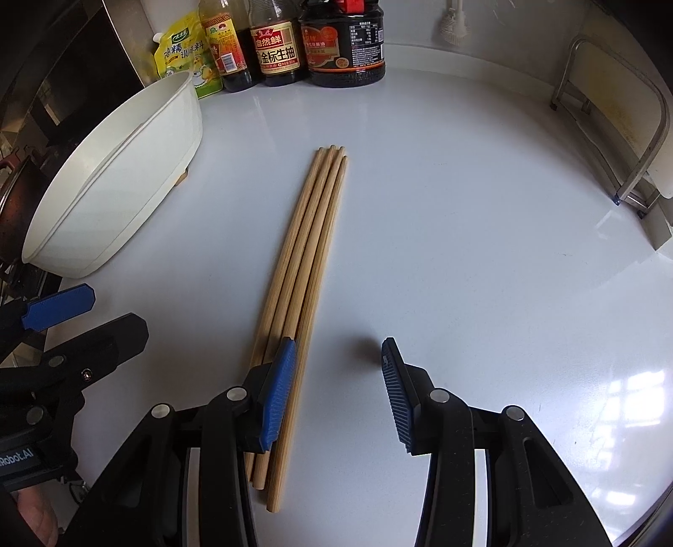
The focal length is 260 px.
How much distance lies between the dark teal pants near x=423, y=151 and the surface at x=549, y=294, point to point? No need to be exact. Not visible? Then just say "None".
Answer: None
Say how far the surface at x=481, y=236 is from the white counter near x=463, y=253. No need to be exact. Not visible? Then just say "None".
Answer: 0.02 m
